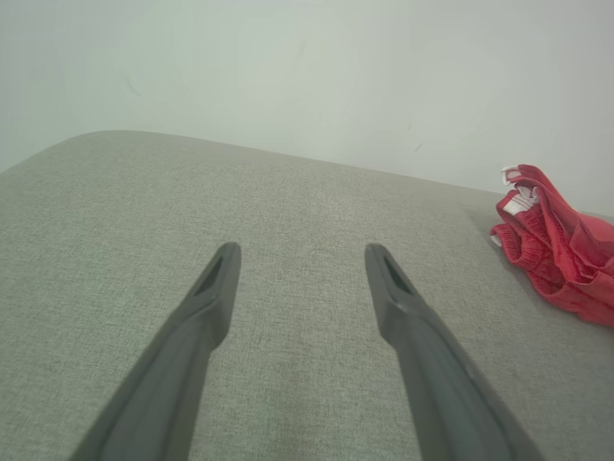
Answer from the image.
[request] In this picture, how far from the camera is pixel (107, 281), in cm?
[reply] About 21.3 cm from the camera.
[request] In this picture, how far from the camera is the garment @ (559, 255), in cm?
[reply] About 25.9 cm from the camera.
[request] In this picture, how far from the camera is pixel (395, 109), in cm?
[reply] About 62.3 cm from the camera.
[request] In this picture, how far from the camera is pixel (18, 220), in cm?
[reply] About 25.2 cm from the camera.
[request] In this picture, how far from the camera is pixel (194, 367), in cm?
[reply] About 6.8 cm from the camera.
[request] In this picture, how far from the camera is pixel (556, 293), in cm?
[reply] About 25.8 cm from the camera.
